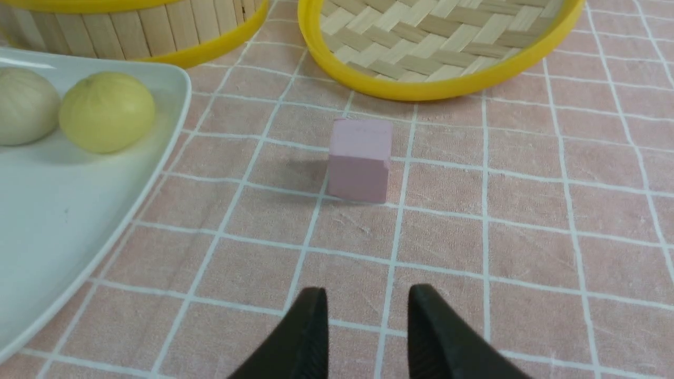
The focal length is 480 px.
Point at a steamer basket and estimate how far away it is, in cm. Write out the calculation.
Position in the image: (417, 50)
Edge pixels: (309, 50), (552, 50)
Apparent size = 552 − 309 = 243 px
Actual size ≈ 17.4 cm
Depth = focal length × actual size / apparent size = 480 × 17.4 / 243 = 34.4 cm
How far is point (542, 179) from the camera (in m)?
0.29
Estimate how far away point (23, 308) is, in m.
0.23
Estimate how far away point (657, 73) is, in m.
0.38
